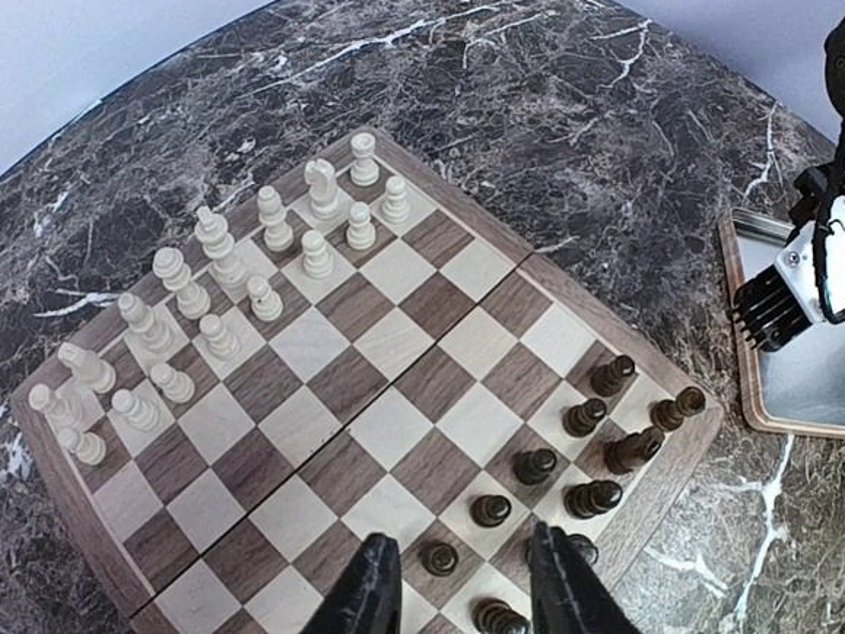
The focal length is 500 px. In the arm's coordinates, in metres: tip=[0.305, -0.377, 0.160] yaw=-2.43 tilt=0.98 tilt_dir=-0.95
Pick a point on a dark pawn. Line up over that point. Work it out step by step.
Dark pawn: at (581, 418)
Going straight down, the gripper lands at: (430, 559)
Offset right in the picture ≈ 0.066 m
Offset up in the picture ≈ 0.059 m
Picture right, in the arm's axes = (cos(yaw), sin(yaw)) = (cos(-2.43), sin(-2.43)) = (-0.757, -0.653)
Picture up, in the arm's axes = (-sin(yaw), cos(yaw)) = (0.653, -0.757)
Move = offset right × picture right + offset up × picture up = 0.066 × (-0.757, -0.653) + 0.059 × (0.653, -0.757) = (-0.011, -0.088) m
Target = tip + move = (0.305, -0.377) + (-0.011, -0.088) = (0.294, -0.465) m
Distance to move = √((-0.011)² + (-0.088)²) = 0.089 m
Lined up before the move (within 0.02 m)? 0.089 ≥ 0.02, so no
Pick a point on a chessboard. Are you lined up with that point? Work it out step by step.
Chessboard: at (365, 411)
Going straight down, the gripper lands at: (430, 559)
Offset right in the picture ≈ -0.030 m
Offset up in the picture ≈ 0.067 m
Picture right, in the arm's axes = (cos(yaw), sin(yaw)) = (cos(-2.43), sin(-2.43)) = (-0.757, -0.653)
Picture up, in the arm's axes = (-sin(yaw), cos(yaw)) = (0.653, -0.757)
Move = offset right × picture right + offset up × picture up = -0.030 × (-0.757, -0.653) + 0.067 × (0.653, -0.757) = (0.066, -0.031) m
Target = tip + move = (0.305, -0.377) + (0.066, -0.031) = (0.371, -0.408) m
Distance to move = √(0.066² + (-0.031)²) = 0.073 m
Lined up (within 0.02 m)? 0.073 ≥ 0.02, so no
